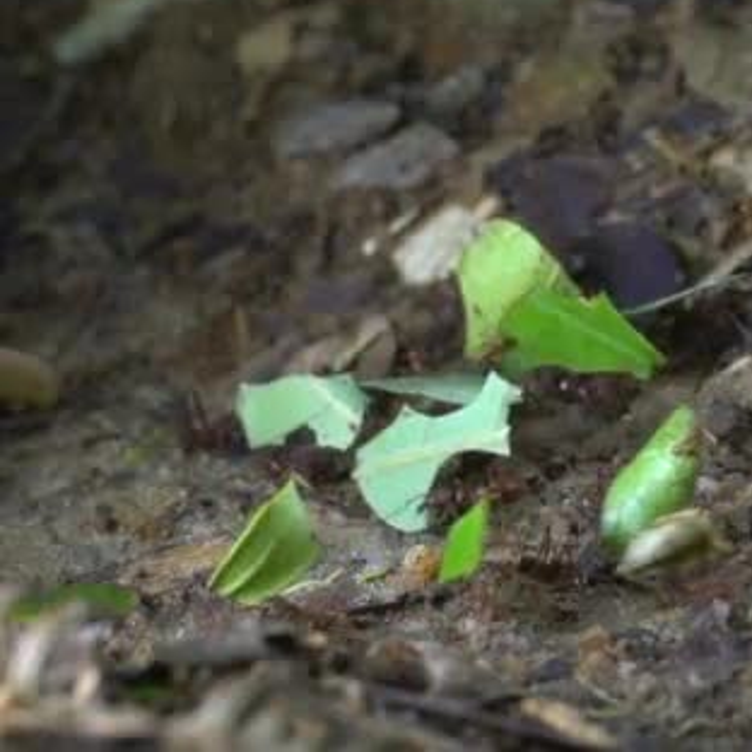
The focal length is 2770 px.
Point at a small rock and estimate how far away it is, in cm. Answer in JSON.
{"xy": [333, 126], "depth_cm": 34.6}
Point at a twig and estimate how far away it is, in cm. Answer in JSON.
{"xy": [707, 278], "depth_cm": 30.8}
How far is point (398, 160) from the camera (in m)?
0.338
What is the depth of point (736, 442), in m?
0.285
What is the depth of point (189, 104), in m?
0.354
